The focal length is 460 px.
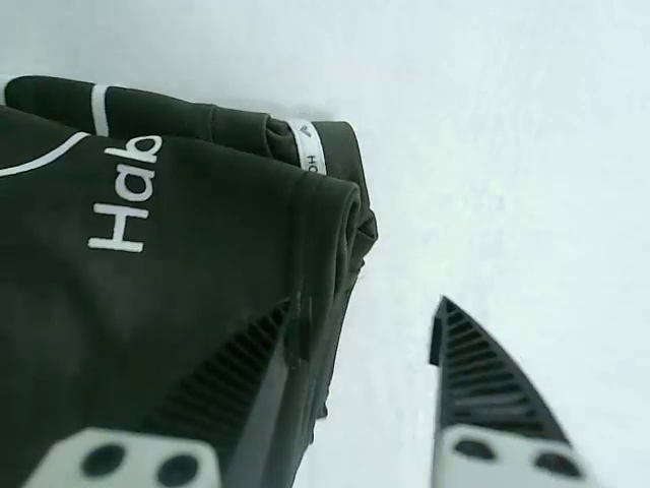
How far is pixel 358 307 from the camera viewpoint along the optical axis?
203 mm

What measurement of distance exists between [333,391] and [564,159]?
0.478 ft

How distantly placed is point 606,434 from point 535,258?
0.301 ft

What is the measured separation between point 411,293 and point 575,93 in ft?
0.370

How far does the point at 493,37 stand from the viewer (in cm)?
19.7

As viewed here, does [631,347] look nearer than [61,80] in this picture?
No

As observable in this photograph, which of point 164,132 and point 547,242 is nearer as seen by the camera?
point 164,132

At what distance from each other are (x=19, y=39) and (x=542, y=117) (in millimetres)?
222

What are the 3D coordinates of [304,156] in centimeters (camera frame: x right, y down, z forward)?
(-1.2, -3.3, 17.4)

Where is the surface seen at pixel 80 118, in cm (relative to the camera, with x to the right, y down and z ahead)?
(-9.8, -4.8, 17.6)

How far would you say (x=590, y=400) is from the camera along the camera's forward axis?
0.214 m

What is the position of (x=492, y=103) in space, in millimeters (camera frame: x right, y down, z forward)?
(68, -61, 199)

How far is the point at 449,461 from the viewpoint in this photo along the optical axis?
7.3 centimetres

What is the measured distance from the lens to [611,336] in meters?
0.212

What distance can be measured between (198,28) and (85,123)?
5.9cm

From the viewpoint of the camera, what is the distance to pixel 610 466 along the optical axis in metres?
0.218

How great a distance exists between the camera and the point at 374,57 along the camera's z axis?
0.638ft

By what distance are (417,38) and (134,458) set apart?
0.185 m

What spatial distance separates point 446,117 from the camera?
19.8 centimetres

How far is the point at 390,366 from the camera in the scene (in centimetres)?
20.7
